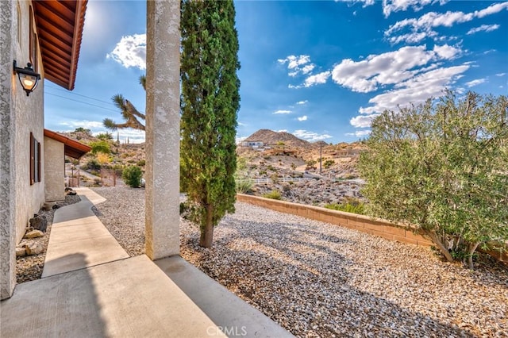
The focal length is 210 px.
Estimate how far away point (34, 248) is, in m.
3.672
